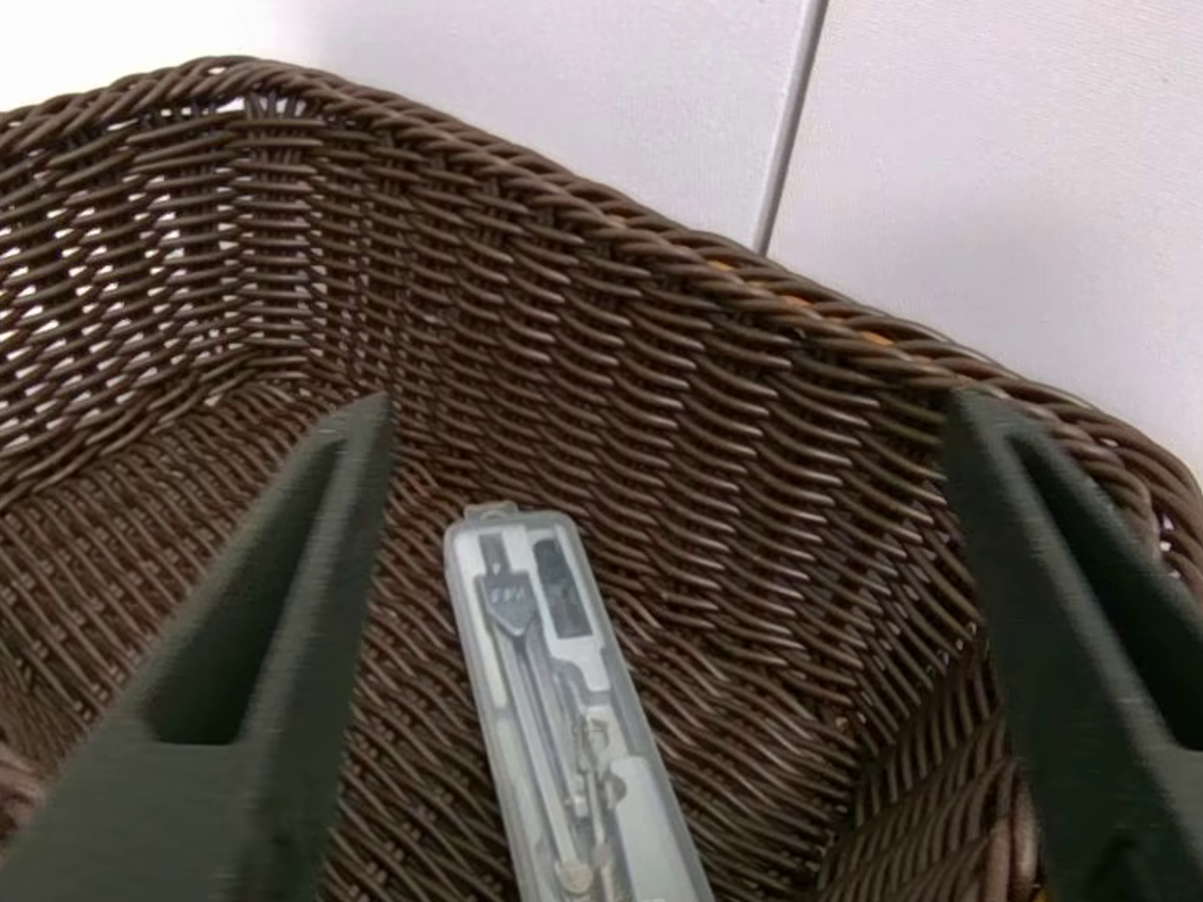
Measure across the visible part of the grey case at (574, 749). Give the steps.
True span ≈ 3.6 cm
Opposite edges: (491, 769), (651, 732)
Span in pixels = √((651 − 491)² + (769 − 732)²) = 164 px
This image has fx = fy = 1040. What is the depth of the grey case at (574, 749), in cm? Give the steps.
Distance = focal length × true span / span in pixels = 1040 × 3.6 / 164 = 22.8 cm
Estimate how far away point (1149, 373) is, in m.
0.203
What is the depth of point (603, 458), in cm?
27.8
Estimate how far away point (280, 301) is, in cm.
33.0
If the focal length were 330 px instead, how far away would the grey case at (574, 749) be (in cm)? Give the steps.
Distance = focal length × true span / span in pixels = 330 × 3.6 / 164 = 7.2 cm
